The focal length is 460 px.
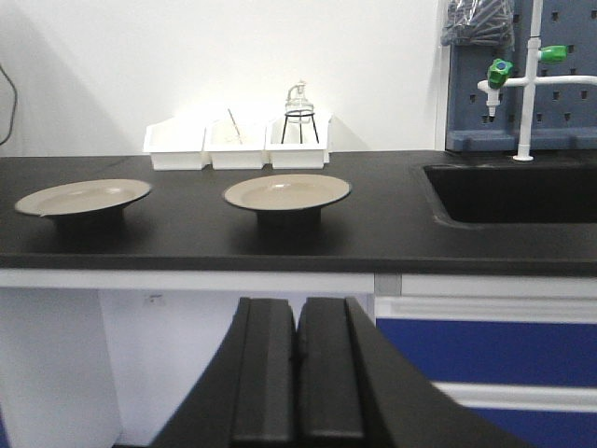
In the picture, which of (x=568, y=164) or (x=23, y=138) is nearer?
(x=568, y=164)

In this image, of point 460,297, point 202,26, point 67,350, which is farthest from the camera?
point 202,26

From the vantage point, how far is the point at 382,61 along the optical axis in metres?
1.261

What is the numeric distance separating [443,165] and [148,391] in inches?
37.63

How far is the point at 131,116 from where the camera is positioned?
1.410 meters

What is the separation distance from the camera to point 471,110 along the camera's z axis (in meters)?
1.237

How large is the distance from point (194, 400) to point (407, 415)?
3.5 cm

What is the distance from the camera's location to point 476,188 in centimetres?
110.7

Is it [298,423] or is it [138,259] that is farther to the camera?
[138,259]

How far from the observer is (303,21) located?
1257mm

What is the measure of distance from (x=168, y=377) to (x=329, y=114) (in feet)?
2.728

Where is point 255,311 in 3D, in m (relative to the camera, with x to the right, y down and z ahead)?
(-0.010, 0.024, 0.111)

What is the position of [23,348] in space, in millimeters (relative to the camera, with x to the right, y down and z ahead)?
(-527, 264, 900)

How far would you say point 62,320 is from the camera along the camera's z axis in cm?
101.8

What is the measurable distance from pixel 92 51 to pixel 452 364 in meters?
1.275

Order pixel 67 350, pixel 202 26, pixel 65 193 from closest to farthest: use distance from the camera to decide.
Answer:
pixel 65 193
pixel 67 350
pixel 202 26

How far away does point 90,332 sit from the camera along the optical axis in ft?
3.694

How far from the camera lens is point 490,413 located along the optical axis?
70.0cm

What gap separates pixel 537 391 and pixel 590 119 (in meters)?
0.832

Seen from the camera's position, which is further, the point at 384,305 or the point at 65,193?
the point at 65,193

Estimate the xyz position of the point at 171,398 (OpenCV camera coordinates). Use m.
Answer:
(-0.332, 0.492, 1.229)

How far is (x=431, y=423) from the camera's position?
0.070 metres

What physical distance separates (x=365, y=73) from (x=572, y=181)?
1.906 feet
